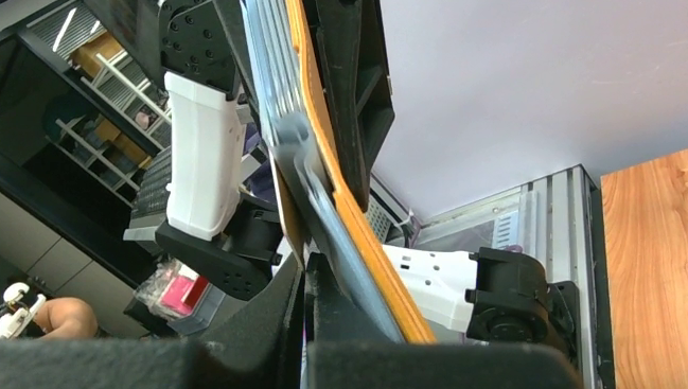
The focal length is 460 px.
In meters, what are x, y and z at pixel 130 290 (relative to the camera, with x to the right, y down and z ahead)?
(-1.912, 0.865, 3.992)

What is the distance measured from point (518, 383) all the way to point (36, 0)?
5120 mm

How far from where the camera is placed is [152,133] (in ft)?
14.113

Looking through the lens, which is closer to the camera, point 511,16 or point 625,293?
point 625,293

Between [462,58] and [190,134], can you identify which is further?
[462,58]

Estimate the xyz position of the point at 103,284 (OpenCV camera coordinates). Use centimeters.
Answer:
(-213.7, 79.9, 394.0)

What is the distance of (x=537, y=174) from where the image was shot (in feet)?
2.295

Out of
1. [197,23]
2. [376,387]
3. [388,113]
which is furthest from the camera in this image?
[197,23]

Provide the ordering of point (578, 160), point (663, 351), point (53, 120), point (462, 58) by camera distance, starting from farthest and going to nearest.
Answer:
point (53, 120) > point (578, 160) > point (462, 58) > point (663, 351)

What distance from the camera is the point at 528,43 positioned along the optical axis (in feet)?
1.890

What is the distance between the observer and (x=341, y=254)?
0.101m

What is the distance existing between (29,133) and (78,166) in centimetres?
48.9

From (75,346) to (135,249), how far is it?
15.163 ft

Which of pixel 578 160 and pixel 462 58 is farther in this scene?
pixel 578 160

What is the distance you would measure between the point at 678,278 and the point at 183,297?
3.505 metres

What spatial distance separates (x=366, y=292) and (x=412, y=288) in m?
0.332

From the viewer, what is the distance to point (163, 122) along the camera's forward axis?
4.249 metres

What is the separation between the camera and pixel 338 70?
0.549ft

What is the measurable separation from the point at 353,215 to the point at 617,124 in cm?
62.5

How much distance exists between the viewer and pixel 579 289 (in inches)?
20.69

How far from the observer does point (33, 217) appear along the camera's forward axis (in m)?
3.641

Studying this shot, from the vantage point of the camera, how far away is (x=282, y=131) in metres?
0.108

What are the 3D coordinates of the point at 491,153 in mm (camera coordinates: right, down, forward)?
(223, -63, 700)
